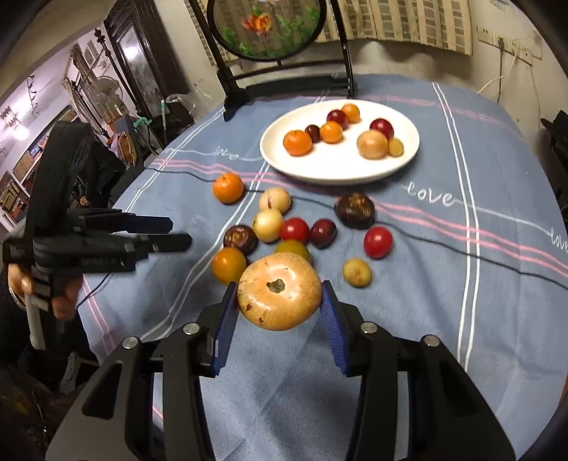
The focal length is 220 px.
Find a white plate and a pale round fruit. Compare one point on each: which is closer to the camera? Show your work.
White plate: at (330, 164), depth ≈ 30.3 cm
Pale round fruit: at (279, 293), depth ≈ 10.5 cm
Comparison: 10.5 < 30.3
Closer to the camera: pale round fruit
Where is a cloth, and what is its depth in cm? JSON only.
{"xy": [280, 400], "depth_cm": 14.9}
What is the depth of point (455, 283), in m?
0.160
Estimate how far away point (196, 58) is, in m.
1.095
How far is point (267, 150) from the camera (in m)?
0.330
